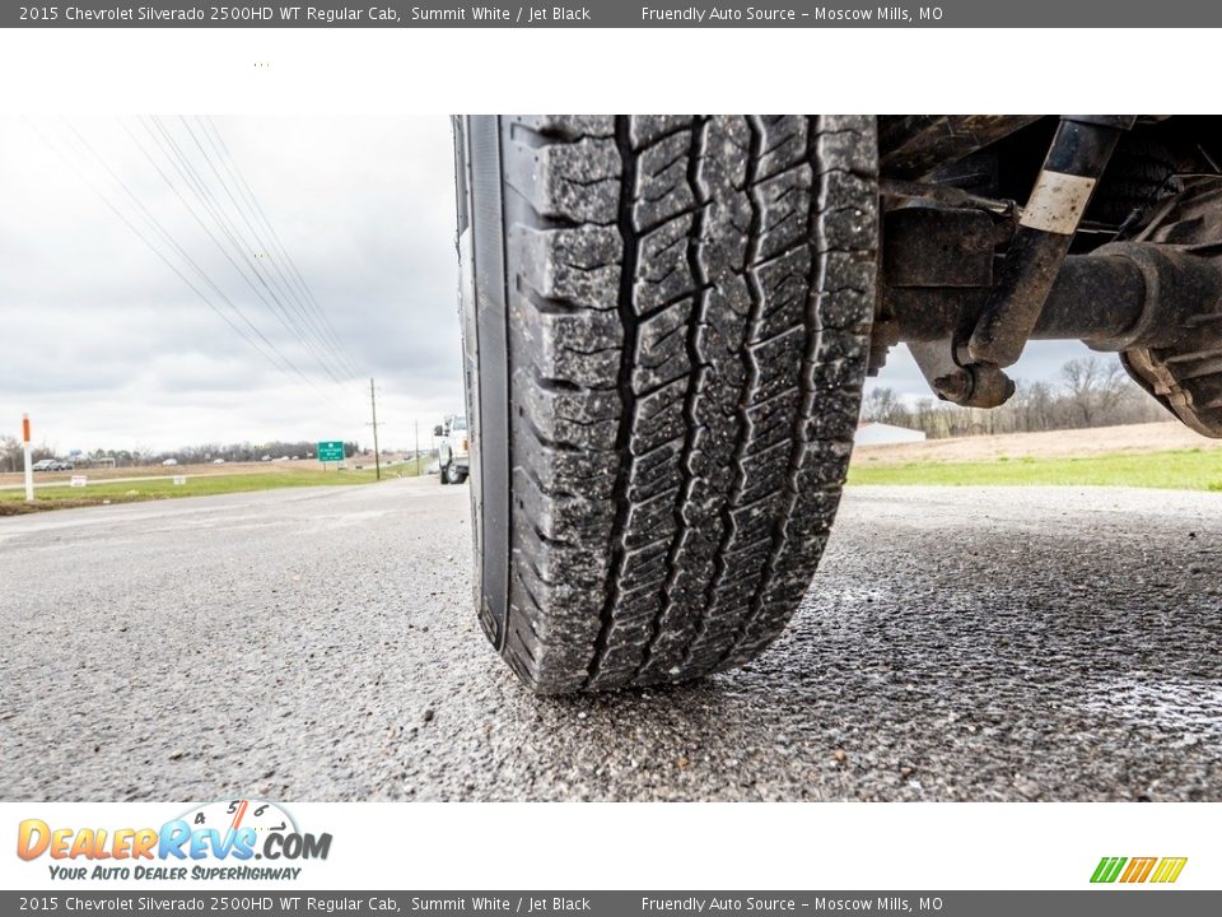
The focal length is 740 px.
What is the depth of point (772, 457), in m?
0.557
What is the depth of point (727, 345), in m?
0.516
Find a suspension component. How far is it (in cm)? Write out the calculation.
Position in the image: (1038, 252)
Endpoints: (969, 403), (1099, 115)
Span in the image = √((1099 - 969)² + (403 - 115)²) = 316 px
True span ≈ 28.5 cm
Distance from the camera = focal length · true span / span in the image = 740 · 28.5 / 316 = 66.7 cm
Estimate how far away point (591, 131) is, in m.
0.478
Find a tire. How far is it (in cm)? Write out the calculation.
Position in the image: (660, 381)
Endpoints: (614, 687), (695, 121)
Span in the image = √((695 - 614)² + (687 - 121)²) = 572 px
True span ≈ 40.3 cm
Distance from the camera = focal length · true span / span in the image = 740 · 40.3 / 572 = 52.1 cm
